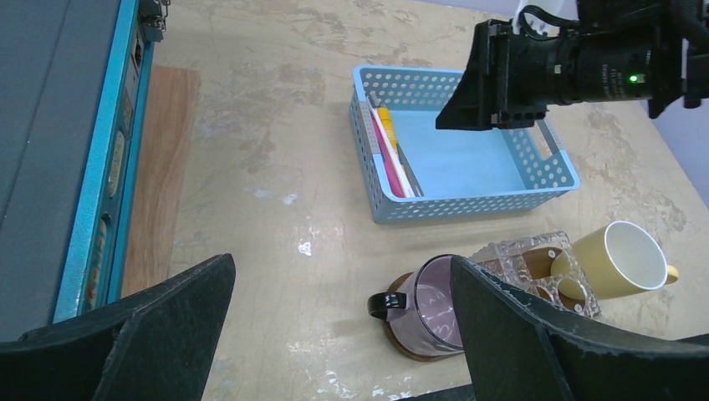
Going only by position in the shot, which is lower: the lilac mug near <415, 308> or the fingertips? The lilac mug near <415, 308>.
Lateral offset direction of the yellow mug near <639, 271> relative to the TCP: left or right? Right.
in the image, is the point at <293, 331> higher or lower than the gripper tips Lower.
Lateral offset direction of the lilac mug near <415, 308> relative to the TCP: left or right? Right.
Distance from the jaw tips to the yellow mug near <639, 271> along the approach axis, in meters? About 0.141m.
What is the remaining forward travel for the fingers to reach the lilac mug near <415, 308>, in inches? About 2.4in.
